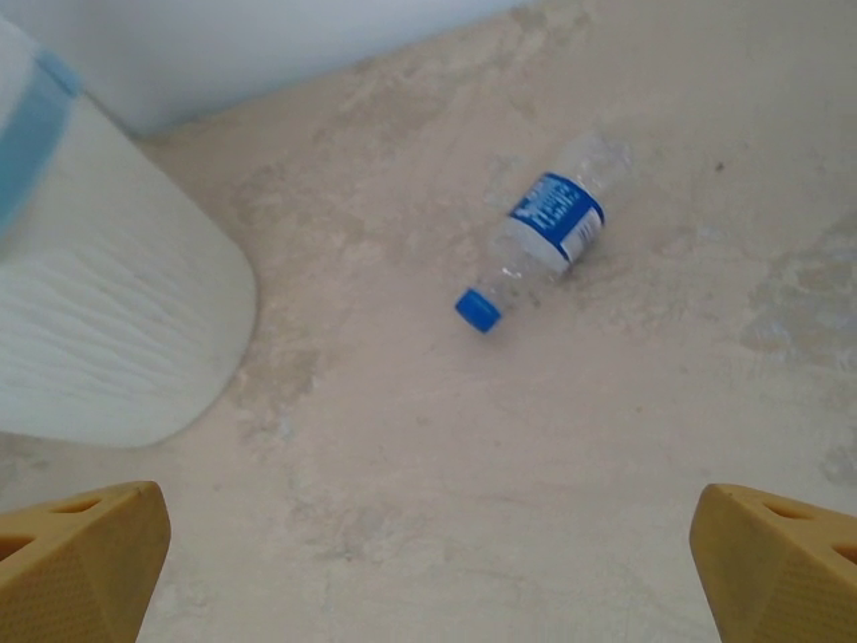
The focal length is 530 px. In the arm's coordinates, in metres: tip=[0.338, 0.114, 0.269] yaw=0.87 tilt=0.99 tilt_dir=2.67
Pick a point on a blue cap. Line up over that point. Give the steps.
Blue cap: at (480, 314)
Spot straight below the gripper: (578, 569)
Error right in the picture ≈ -0.042 m
Error up in the picture ≈ 0.157 m
Picture right, in the arm's axes = (cos(yaw), sin(yaw)) = (cos(0.87), sin(0.87)) = (0.645, 0.764)
Picture up, in the arm's axes = (-sin(yaw), cos(yaw)) = (-0.764, 0.645)
Move = error right × picture right + error up × picture up = -0.042 × (0.645, 0.764) + 0.157 × (-0.764, 0.645) = (-0.147, 0.069) m
New position = tip + move = (0.338, 0.114) + (-0.147, 0.069) = (0.191, 0.183) m
Distance to move = √((-0.147)² + 0.069²) = 0.162 m
Lined up already (within 0.02 m)? 0.162 ≥ 0.02, so no
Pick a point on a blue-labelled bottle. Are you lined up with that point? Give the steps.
Blue-labelled bottle: at (560, 215)
Spot straight below the gripper: (578, 569)
Error right in the picture ≈ 0.020 m (as if seen from straight overhead; perspective puts the point's pixel left of the landing spot)
Error up in the picture ≈ 0.207 m
Picture right, in the arm's axes = (cos(yaw), sin(yaw)) = (cos(0.87), sin(0.87)) = (0.645, 0.764)
Picture up, in the arm's axes = (-sin(yaw), cos(yaw)) = (-0.764, 0.645)
Move = error right × picture right + error up × picture up = 0.020 × (0.645, 0.764) + 0.207 × (-0.764, 0.645) = (-0.145, 0.149) m
New position = tip + move = (0.338, 0.114) + (-0.145, 0.149) = (0.193, 0.263) m
Distance to move = √((-0.145)² + 0.149²) = 0.208 m
Lined up (within 0.02 m)? 0.208 ≥ 0.02, so no
